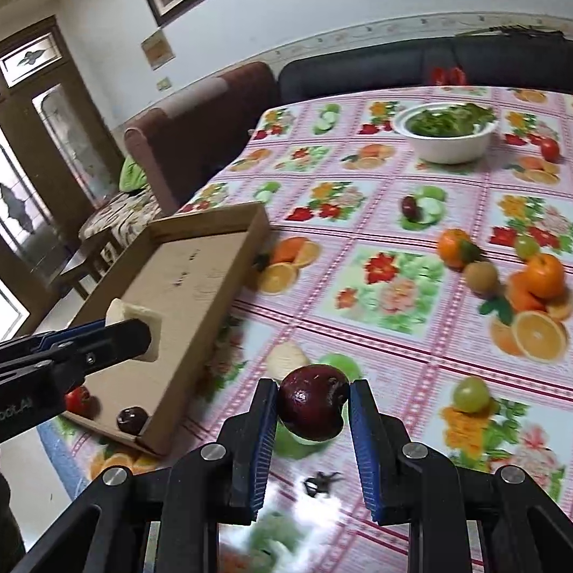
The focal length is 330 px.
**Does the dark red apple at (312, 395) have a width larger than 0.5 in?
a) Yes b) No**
a)

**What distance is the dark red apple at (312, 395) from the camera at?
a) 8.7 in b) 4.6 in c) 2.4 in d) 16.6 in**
b)

